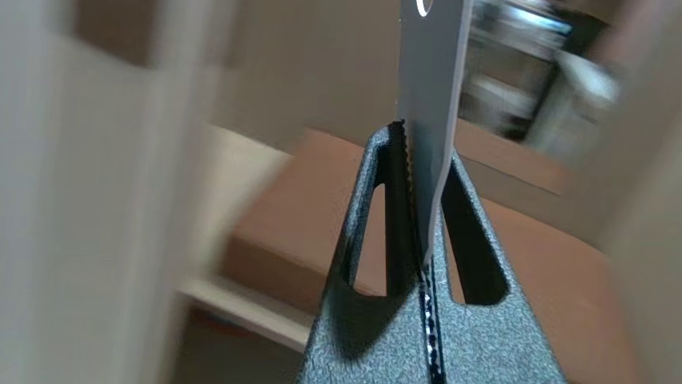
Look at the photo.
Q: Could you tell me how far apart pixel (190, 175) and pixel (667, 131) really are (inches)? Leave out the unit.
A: 37.5
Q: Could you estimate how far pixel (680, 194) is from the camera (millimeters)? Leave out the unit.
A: 942
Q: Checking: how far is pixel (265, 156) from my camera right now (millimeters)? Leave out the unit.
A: 1162
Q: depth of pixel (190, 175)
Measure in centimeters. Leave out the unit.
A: 44.5
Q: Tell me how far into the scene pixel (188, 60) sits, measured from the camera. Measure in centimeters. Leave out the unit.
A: 37.6
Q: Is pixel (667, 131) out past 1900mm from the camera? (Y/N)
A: N.
